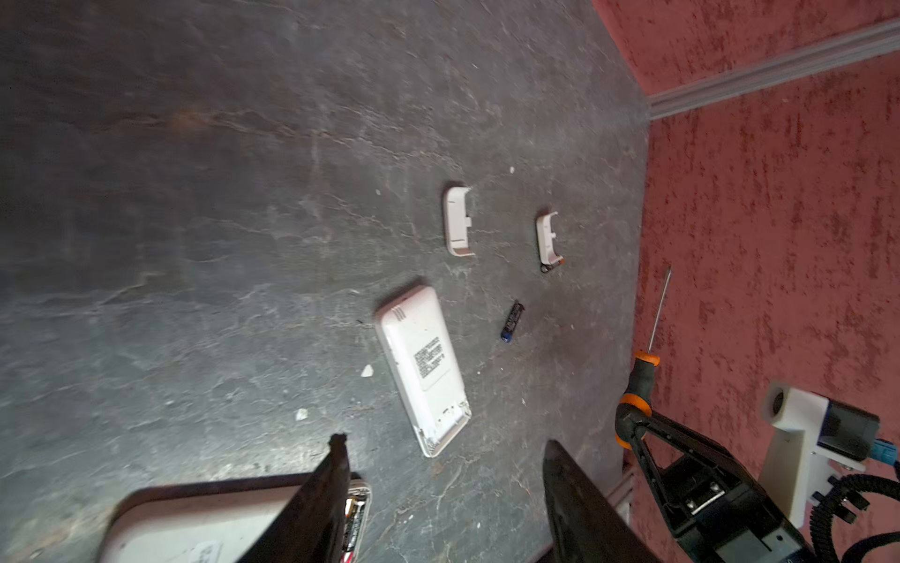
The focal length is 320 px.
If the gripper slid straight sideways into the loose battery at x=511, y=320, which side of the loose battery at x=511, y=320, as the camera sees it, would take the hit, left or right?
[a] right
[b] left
[b] left

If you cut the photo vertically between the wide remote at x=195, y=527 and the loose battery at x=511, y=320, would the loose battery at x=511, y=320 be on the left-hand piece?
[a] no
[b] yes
[a] no

